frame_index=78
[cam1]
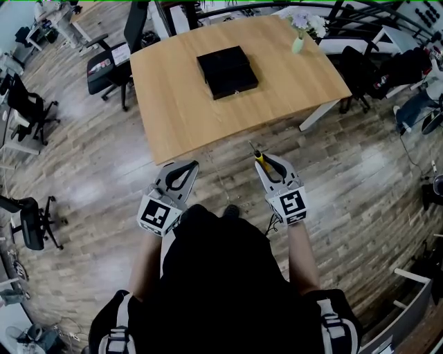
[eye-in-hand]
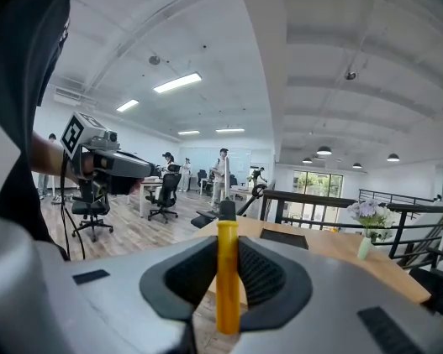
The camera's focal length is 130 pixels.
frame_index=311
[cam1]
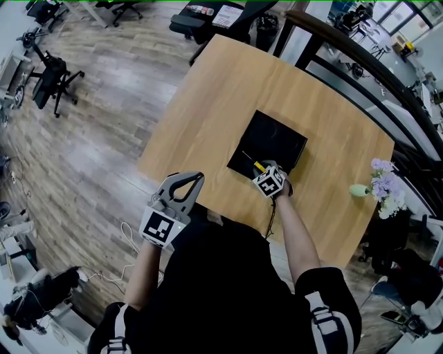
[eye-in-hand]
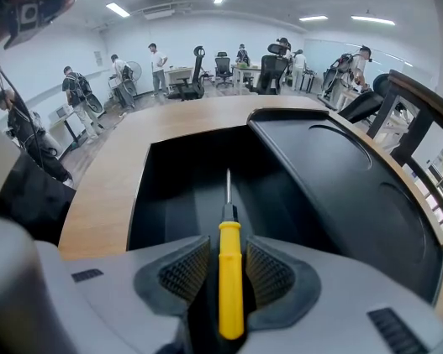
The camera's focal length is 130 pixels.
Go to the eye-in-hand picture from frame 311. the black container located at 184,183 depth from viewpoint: 17 centimetres.
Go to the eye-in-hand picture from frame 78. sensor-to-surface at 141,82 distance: 305 centimetres.
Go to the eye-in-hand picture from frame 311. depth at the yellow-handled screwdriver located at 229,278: 9 centimetres.
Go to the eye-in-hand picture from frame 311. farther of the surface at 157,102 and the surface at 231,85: The surface at 231,85.
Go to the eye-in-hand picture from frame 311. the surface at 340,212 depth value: 6 centimetres.
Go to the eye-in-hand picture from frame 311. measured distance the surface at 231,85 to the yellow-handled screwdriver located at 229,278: 534 centimetres.
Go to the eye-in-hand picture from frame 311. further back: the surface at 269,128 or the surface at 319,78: The surface at 319,78.
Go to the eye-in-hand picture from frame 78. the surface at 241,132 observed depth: 572 centimetres.
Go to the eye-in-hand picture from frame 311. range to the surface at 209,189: 16 centimetres.
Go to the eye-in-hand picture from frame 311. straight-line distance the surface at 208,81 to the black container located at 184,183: 538 centimetres.
